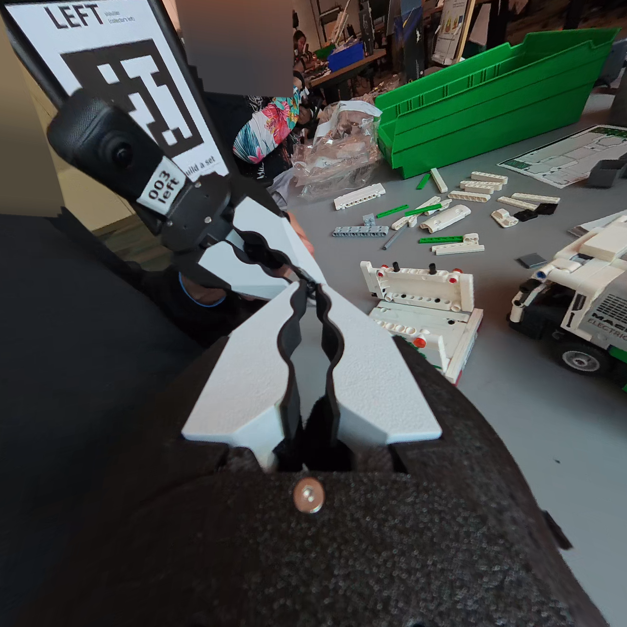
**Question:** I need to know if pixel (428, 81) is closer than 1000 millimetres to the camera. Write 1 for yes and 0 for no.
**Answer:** 1

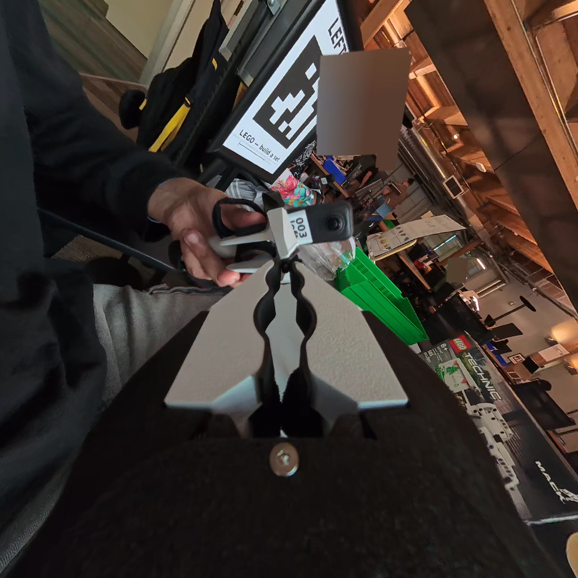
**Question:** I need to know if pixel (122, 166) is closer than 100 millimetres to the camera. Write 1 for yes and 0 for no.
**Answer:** 0

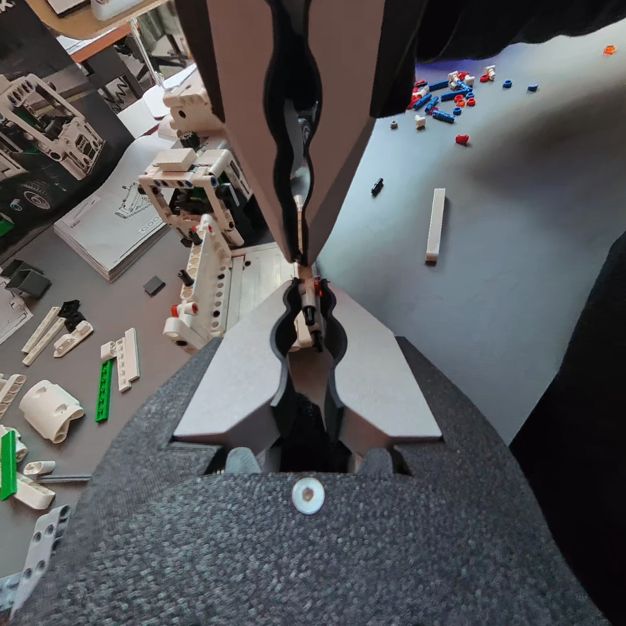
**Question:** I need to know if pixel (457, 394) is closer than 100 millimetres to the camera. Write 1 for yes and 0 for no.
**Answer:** 1

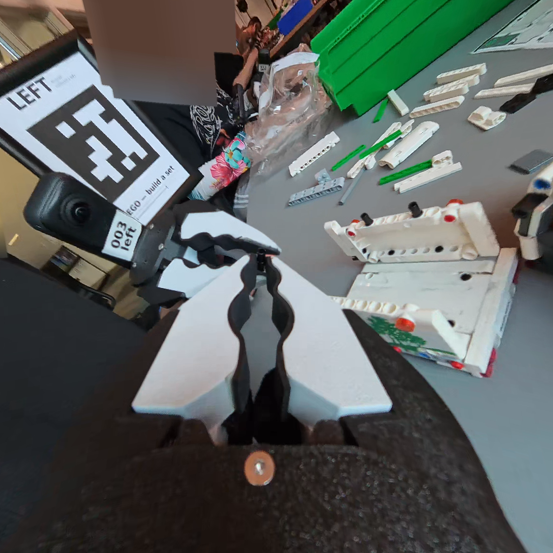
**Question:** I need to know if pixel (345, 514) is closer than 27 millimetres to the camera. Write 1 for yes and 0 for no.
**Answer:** 0

